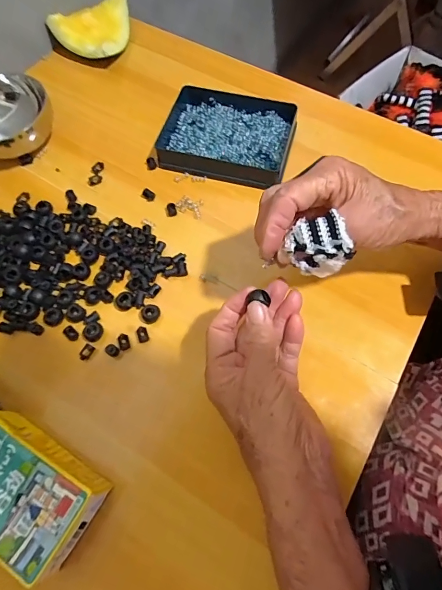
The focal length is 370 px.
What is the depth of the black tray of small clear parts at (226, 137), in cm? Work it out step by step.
Opposite edges: (164, 123), (290, 148)
Physical span ≈ 15.3 cm
Span in the image = √((290 - 164)² + (148 - 123)²) = 128 px
Distance from the camera = focal length × physical span / span in the image = 370 × 15.3 / 128 = 44.2 cm
